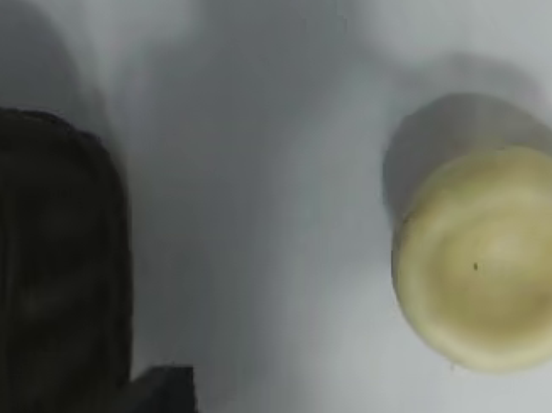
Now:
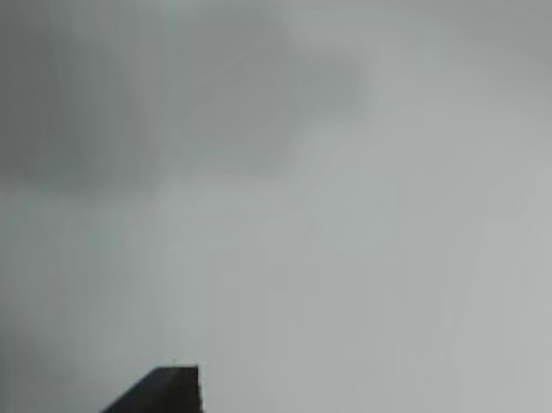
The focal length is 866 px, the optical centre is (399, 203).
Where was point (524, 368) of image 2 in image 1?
out of view
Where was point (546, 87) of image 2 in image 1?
out of view
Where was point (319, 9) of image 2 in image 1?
out of view
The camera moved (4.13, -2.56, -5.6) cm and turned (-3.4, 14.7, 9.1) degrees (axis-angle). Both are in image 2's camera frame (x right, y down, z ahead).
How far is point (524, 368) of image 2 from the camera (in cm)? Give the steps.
Match in image 1: out of view, so can't triangulate
Estimated depth ≈ 33.7 cm
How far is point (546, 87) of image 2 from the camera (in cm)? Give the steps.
Match in image 1: out of view, so can't triangulate
Estimated depth ≈ 31.3 cm
